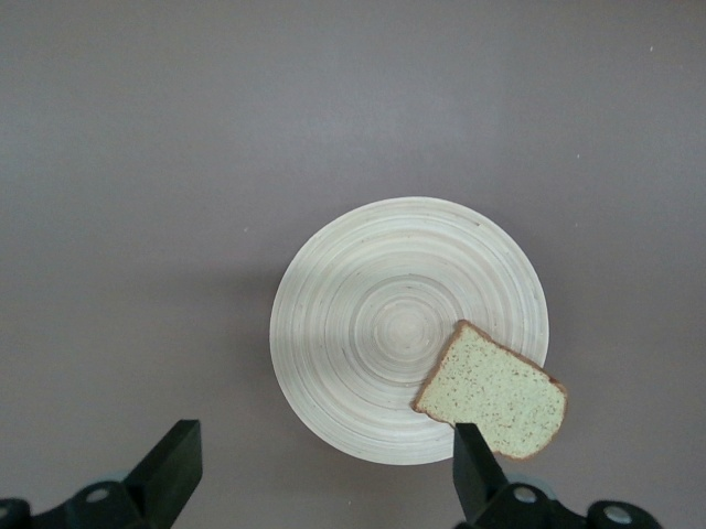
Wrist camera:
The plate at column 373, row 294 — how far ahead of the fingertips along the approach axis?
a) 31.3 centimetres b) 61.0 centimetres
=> a
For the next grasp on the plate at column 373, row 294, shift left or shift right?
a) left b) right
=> b
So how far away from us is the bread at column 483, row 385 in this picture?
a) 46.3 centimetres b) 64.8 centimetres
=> a
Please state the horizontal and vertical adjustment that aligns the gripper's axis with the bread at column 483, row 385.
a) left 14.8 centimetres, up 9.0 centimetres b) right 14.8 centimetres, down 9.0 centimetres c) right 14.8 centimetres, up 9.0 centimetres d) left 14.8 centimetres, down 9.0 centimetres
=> b
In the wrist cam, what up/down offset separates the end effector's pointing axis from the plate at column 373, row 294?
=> up 0.7 centimetres
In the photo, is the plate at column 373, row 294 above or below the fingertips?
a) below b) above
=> b
